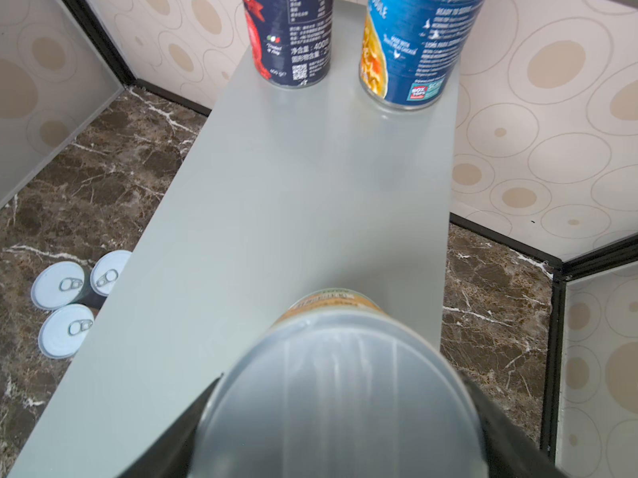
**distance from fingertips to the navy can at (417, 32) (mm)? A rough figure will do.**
209 mm

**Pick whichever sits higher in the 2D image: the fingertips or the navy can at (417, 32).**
the navy can at (417, 32)

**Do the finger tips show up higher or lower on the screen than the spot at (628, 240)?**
lower

